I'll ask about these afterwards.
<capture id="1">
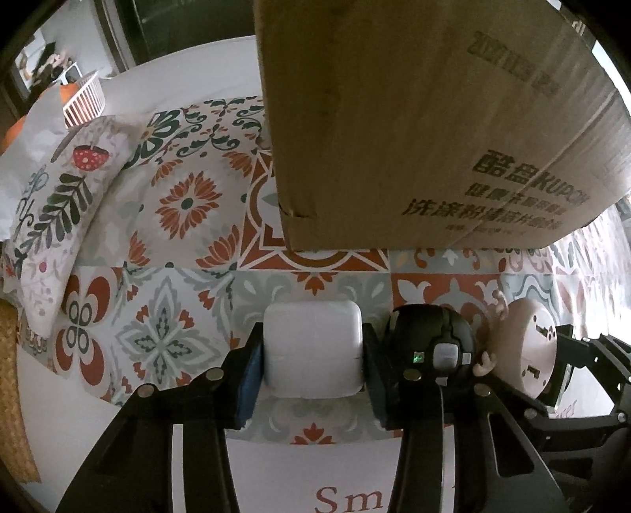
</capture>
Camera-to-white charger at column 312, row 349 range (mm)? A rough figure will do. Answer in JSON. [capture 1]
{"answer_mm": 97}

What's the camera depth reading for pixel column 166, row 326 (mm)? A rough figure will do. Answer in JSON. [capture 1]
{"answer_mm": 126}

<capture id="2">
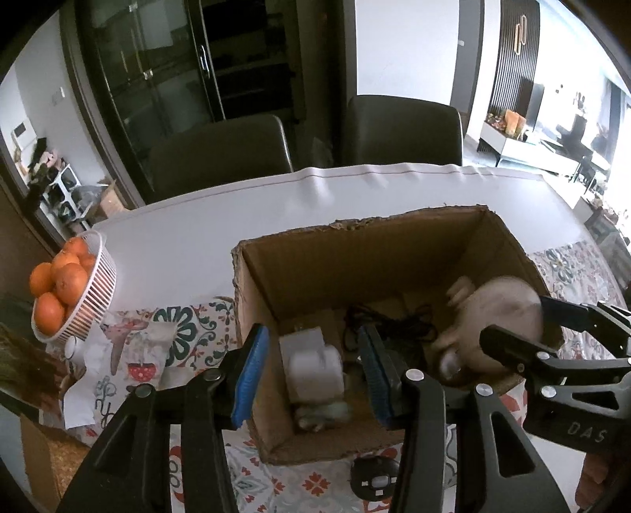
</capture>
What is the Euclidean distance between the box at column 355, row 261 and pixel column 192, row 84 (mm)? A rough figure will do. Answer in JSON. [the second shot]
{"answer_mm": 1388}

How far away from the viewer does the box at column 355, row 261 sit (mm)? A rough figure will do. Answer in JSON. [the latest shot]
{"answer_mm": 210}

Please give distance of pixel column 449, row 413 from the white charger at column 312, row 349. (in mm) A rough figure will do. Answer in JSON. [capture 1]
{"answer_mm": 60}

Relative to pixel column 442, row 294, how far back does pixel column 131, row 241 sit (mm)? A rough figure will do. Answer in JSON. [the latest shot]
{"answer_mm": 133}

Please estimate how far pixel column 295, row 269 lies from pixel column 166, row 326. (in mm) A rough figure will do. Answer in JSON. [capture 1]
{"answer_mm": 88}

